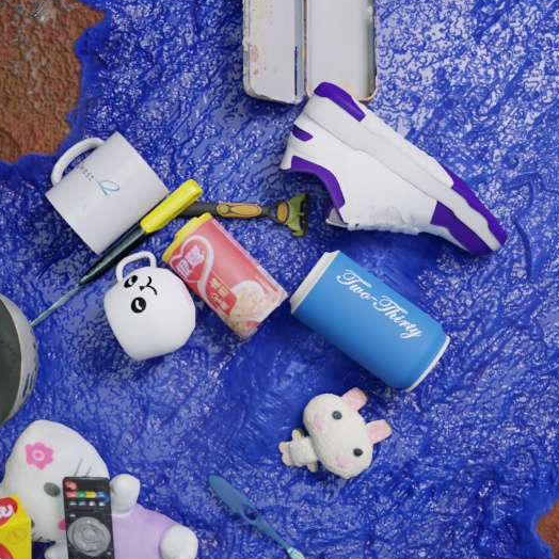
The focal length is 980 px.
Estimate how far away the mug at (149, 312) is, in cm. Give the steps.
Opposite edges: (123, 258), (171, 353)
Actual span parallel to the image plane: about 10.8 cm
Span in the image = sqrt((171 - 123)^2 + (353 - 258)^2) = 106 px
Depth = focal length * actual span / span in the image = 980 * 10.8 / 106 = 99.8 cm
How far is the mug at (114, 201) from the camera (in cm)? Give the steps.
Opposite edges: (63, 219), (138, 152)
Actual span parallel to the image plane: about 10.4 cm
Span in the image = sqrt((138 - 63)^2 + (219 - 152)^2) = 101 px
Depth = focal length * actual span / span in the image = 980 * 10.4 / 101 = 100.9 cm
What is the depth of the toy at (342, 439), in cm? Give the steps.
Opposite edges: (364, 392), (309, 470)
Actual span parallel to the image plane: about 9.6 cm
Span in the image = sqrt((364 - 309)^2 + (470 - 392)^2) = 95 px
Depth = focal length * actual span / span in the image = 980 * 9.6 / 95 = 99.0 cm
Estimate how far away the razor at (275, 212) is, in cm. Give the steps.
Opposite edges: (178, 215), (308, 215)
Actual span parallel to the image plane: about 13.5 cm
Span in the image = 308 - 178 = 130 px
Depth = focal length * actual span / span in the image = 980 * 13.5 / 130 = 101.8 cm
